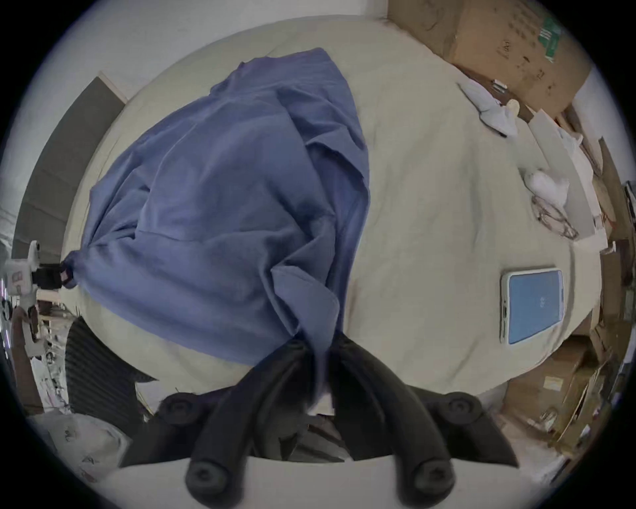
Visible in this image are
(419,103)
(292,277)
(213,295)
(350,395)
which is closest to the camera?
(350,395)

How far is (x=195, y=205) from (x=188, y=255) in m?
0.04

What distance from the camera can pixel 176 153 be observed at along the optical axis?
148 millimetres

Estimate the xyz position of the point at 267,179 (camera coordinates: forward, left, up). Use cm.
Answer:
(14.4, 4.2, 6.2)

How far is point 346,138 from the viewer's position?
0.14m

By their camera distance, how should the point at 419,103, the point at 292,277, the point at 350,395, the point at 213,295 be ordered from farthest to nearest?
1. the point at 419,103
2. the point at 213,295
3. the point at 292,277
4. the point at 350,395

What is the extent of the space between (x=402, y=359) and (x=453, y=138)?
24.1 cm

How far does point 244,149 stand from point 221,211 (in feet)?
0.20

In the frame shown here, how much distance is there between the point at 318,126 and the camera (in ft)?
0.48

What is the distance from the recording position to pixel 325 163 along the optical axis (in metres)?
0.14

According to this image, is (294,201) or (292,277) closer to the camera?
(292,277)

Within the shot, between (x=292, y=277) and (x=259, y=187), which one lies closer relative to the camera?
(x=292, y=277)

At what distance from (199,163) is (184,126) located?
8.3 centimetres

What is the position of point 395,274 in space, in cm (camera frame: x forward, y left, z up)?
(13.6, -5.9, -1.5)

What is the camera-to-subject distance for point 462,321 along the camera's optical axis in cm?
12.4

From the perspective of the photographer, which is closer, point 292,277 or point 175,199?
point 292,277

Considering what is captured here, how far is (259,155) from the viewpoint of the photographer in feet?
0.48

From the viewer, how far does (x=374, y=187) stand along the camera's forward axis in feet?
0.49

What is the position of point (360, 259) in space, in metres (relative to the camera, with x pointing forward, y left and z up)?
(0.139, -0.032, -0.004)

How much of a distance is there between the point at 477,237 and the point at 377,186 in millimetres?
108

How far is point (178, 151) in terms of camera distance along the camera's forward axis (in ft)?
0.49

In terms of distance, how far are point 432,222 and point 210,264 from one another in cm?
18.5

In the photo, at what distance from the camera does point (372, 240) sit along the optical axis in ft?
0.46
